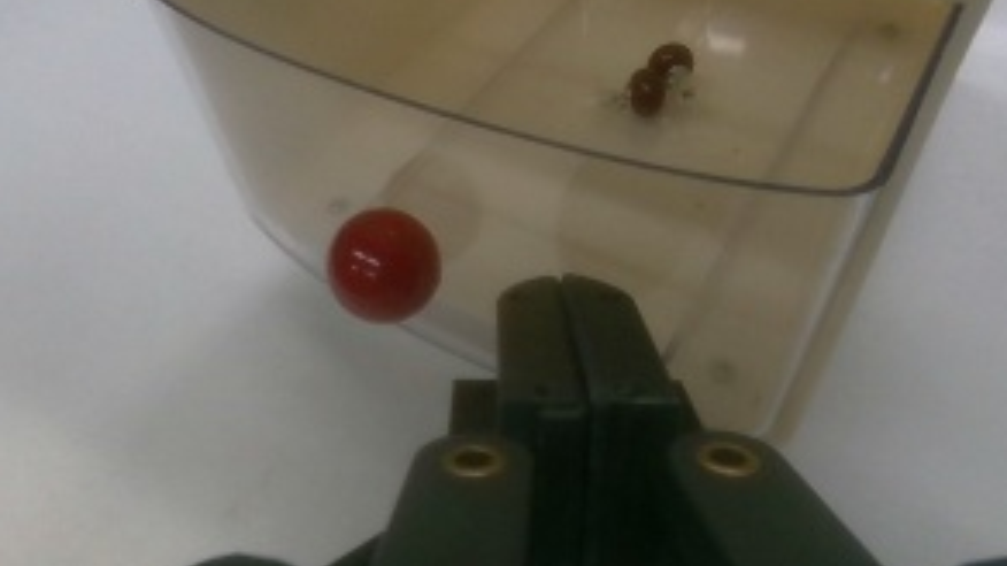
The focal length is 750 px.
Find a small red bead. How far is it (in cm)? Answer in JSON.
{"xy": [384, 260], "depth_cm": 10.9}
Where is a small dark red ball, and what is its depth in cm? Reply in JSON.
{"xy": [646, 84], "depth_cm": 18.8}
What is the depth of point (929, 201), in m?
0.191
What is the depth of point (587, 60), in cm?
20.6
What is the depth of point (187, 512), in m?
0.152
